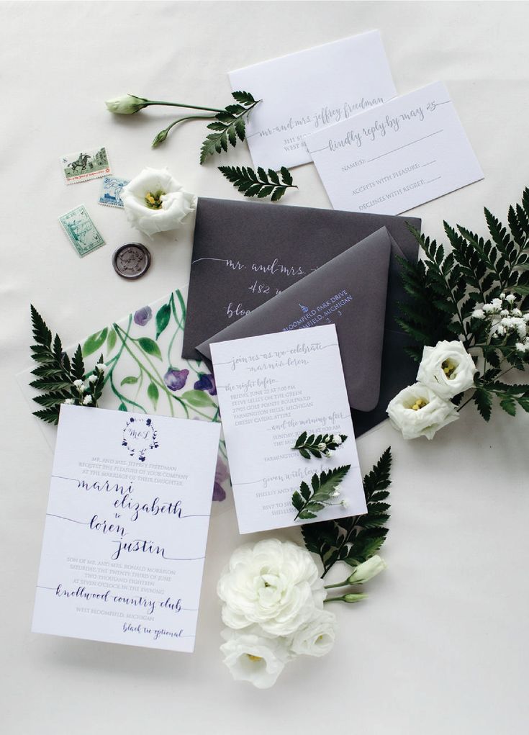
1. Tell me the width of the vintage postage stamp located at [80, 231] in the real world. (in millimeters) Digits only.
24
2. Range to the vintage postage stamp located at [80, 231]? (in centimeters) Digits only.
60.0
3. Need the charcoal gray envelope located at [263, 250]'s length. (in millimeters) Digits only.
191
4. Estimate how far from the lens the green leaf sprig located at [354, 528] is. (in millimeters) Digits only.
595
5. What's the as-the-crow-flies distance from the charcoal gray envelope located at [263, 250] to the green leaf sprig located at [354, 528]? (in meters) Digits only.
0.233
